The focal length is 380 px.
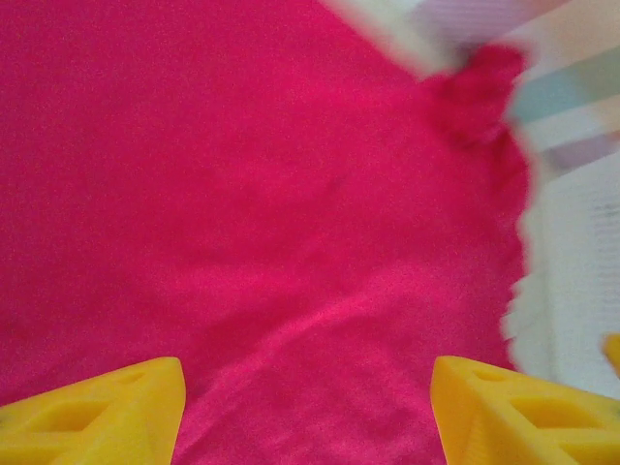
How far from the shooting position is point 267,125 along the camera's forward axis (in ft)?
0.79

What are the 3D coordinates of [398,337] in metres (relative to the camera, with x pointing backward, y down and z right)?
(-0.299, 0.082, 0.074)

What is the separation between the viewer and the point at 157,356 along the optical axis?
183 mm

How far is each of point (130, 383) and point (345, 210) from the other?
215 millimetres

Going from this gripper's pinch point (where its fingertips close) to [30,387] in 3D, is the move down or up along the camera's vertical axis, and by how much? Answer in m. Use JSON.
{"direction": "down", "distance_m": 0.026}

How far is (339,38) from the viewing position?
296 millimetres

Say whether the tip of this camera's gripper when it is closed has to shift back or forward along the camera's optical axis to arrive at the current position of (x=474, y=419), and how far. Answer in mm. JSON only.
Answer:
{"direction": "back", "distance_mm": 21}

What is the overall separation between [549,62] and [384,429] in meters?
0.42

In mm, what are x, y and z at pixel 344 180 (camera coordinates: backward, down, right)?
(-280, -39, 29)

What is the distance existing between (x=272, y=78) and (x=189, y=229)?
117mm

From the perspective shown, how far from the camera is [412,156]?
340mm

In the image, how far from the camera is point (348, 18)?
30.6cm

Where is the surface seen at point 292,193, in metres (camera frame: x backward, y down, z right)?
(-0.247, -0.026, -0.008)

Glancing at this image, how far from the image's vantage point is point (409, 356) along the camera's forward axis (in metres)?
0.31

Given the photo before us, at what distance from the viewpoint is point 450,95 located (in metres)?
0.38

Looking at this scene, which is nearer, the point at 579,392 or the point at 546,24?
the point at 579,392

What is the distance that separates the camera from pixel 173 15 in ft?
0.68

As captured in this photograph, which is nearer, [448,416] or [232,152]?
[448,416]

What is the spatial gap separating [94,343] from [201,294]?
0.05m

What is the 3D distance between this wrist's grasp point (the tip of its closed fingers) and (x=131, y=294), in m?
0.12

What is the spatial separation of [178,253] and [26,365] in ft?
0.25

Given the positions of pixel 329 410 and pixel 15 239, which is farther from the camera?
pixel 329 410

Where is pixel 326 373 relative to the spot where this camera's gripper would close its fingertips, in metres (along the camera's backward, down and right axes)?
(-0.155, 0.056, 0.014)

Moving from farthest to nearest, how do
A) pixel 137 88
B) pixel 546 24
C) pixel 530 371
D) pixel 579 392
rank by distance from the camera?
pixel 530 371 → pixel 546 24 → pixel 137 88 → pixel 579 392

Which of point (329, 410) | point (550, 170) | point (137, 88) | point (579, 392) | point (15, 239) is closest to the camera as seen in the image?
point (579, 392)

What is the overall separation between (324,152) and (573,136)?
1.516 feet

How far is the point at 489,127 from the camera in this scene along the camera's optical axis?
411 mm
